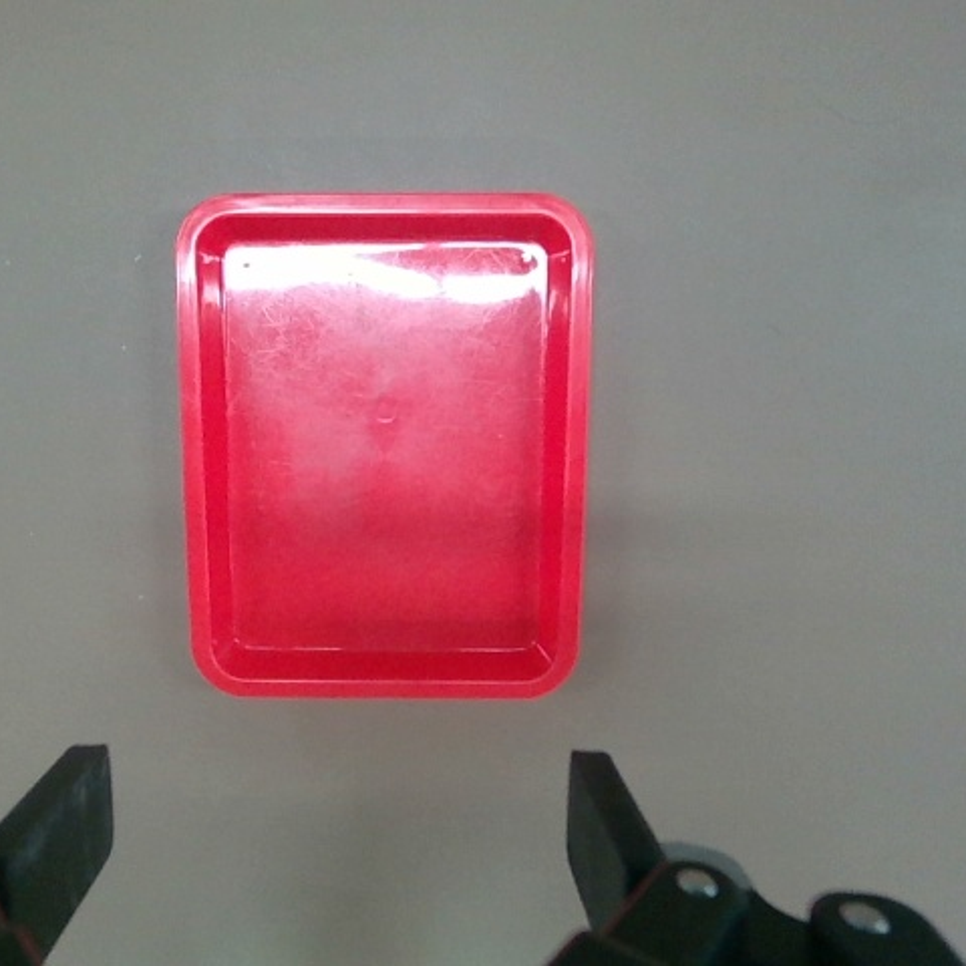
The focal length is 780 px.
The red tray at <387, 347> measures 26.2 centimeters across.
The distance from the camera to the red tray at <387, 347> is 52.5 centimeters.
